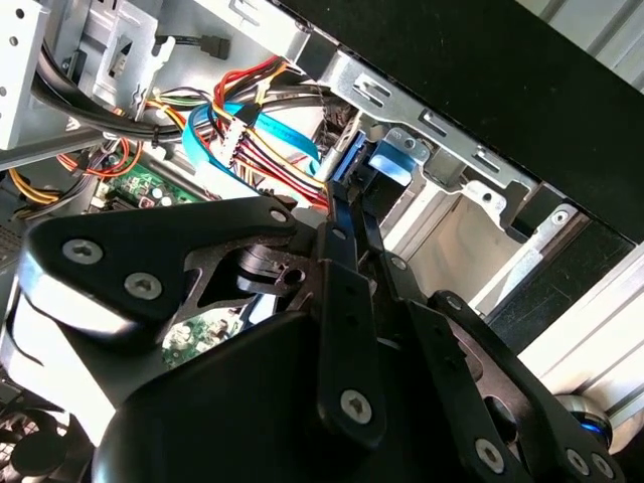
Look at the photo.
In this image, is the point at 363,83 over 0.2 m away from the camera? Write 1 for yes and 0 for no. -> 0
